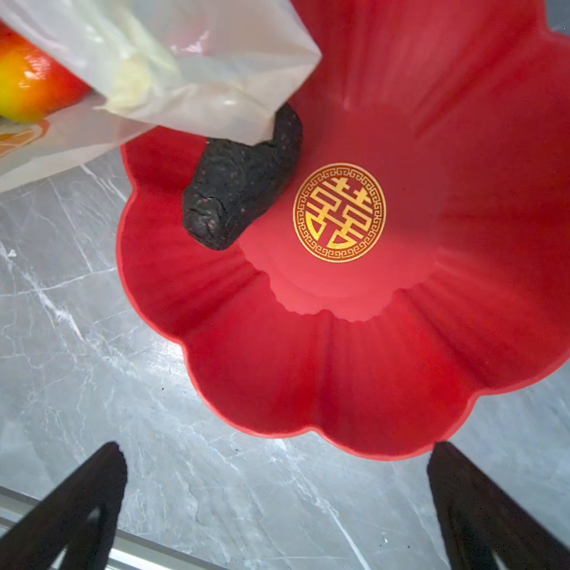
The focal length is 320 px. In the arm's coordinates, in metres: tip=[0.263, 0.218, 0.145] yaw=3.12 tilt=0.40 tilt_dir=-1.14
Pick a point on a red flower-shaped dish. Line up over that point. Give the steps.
Red flower-shaped dish: pixel (350, 331)
Going straight down, the gripper lands at: (310, 336)
Offset right in the picture ≈ 0.026 m
Offset up in the picture ≈ 0.003 m
Picture right, in the arm's axes = (cos(yaw), sin(yaw)) = (cos(3.12), sin(3.12)) = (-1.000, 0.022)
Picture up, in the arm's axes = (-sin(yaw), cos(yaw)) = (-0.022, -1.000)
Move = offset right · picture right + offset up · picture up = 0.026 · (-1.000, 0.022) + 0.003 · (-0.022, -1.000) = (-0.026, -0.002) m
Goal = tip + move = (0.263, 0.218) + (-0.026, -0.002) = (0.237, 0.216) m
Distance to move = √((-0.026)² + (-0.002)²) = 0.026 m
Lined up to begin with (within 0.02 m)? 0.026 ≥ 0.02, so no
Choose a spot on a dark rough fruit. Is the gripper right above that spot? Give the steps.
Dark rough fruit: pixel (242, 175)
Going straight down, the gripper lands at: (310, 336)
Offset right in the picture ≈ -0.032 m
Offset up in the picture ≈ 0.091 m
Picture right, in the arm's axes = (cos(yaw), sin(yaw)) = (cos(3.12), sin(3.12)) = (-1.000, 0.022)
Picture up, in the arm's axes = (-sin(yaw), cos(yaw)) = (-0.022, -1.000)
Move = offset right · picture right + offset up · picture up = -0.032 · (-1.000, 0.022) + 0.091 · (-0.022, -1.000) = (0.030, -0.092) m
Goal = tip + move = (0.263, 0.218) + (0.030, -0.092) = (0.293, 0.126) m
Distance to move = √(0.030² + (-0.092)²) = 0.097 m
Lined up (within 0.02 m)? 0.097 ≥ 0.02, so no
